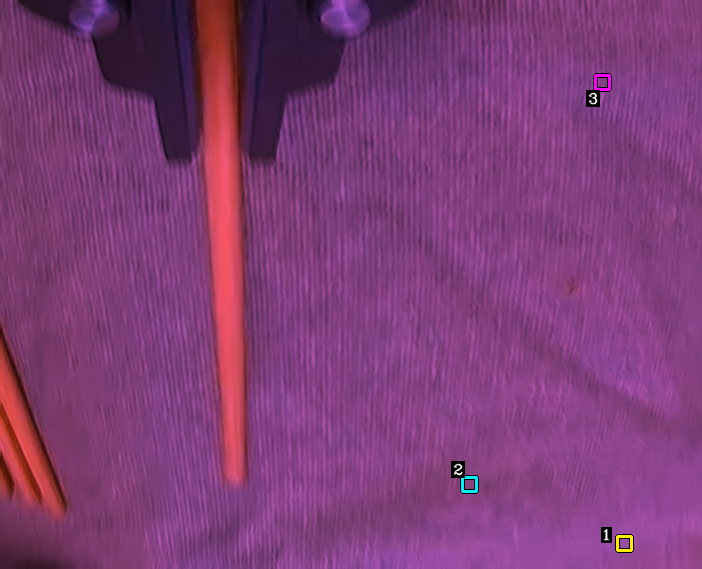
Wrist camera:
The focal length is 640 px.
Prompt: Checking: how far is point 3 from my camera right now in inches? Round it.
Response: 5

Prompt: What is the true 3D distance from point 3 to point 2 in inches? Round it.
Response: 4

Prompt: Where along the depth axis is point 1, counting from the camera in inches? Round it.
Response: 7

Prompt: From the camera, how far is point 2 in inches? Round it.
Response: 6

